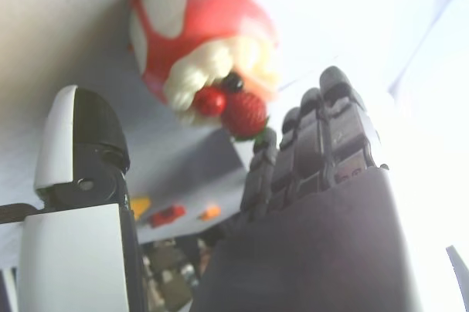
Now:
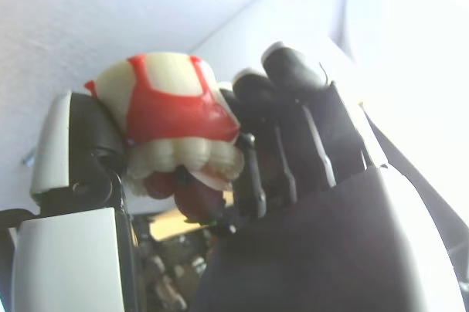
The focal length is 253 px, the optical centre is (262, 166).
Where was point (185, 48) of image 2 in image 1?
hidden
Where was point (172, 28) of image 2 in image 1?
hidden
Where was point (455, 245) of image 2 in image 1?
out of view
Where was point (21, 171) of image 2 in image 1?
[17, 230]
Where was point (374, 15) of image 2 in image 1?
[445, 84]
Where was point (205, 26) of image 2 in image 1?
hidden
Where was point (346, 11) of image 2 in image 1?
[409, 70]
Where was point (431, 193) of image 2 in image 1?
[461, 266]
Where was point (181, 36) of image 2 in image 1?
hidden
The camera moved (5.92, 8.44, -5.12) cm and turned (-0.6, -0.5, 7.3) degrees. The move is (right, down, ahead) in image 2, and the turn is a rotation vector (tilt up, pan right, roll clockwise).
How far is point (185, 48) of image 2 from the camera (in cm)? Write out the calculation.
Same point in image 1: hidden, so can't triangulate
Depth by eye ≈ 28.8 cm
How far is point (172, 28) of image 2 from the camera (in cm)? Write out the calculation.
Same point in image 1: hidden, so can't triangulate
Depth by eye ≈ 25.8 cm
